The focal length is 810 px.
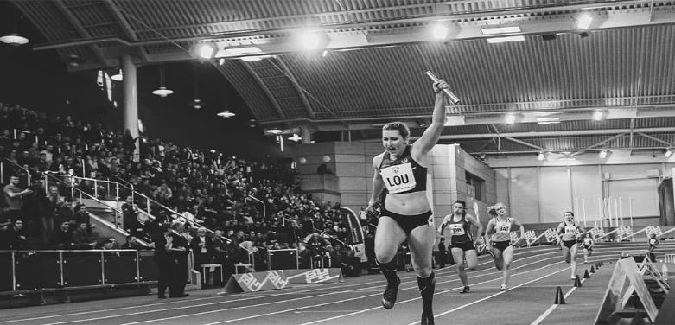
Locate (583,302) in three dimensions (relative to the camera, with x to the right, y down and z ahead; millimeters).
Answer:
(3887, 2202, 12797)

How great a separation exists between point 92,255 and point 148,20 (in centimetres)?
1488

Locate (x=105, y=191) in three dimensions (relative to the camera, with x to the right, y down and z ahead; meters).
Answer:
(-6.95, 0.87, 24.25)

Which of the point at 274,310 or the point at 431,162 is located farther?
the point at 431,162

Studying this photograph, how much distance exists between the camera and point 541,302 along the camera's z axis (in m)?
13.3

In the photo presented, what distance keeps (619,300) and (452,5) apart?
23.5 m

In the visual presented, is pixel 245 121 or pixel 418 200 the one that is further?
pixel 245 121

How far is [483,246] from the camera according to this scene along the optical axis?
42312 mm

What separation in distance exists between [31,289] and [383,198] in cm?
2424

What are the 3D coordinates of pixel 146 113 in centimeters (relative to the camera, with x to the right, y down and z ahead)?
(-877, -224, 3722)

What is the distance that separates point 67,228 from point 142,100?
1867 cm

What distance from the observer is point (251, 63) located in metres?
40.8

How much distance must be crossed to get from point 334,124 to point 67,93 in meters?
19.3

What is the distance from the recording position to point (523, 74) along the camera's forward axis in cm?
4031

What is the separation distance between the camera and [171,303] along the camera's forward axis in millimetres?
16953

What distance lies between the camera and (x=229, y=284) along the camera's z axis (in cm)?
2084

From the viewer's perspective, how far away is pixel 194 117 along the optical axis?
4119 centimetres

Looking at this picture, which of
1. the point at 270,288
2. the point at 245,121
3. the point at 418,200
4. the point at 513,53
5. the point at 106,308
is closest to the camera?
the point at 418,200

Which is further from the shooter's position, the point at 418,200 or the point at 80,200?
the point at 80,200

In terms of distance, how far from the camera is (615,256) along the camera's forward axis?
40812 millimetres

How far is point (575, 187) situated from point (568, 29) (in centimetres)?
3489

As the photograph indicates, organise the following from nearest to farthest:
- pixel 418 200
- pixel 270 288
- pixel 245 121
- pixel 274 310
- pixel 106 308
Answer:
pixel 418 200 → pixel 274 310 → pixel 106 308 → pixel 270 288 → pixel 245 121

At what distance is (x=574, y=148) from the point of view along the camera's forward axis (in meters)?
59.5
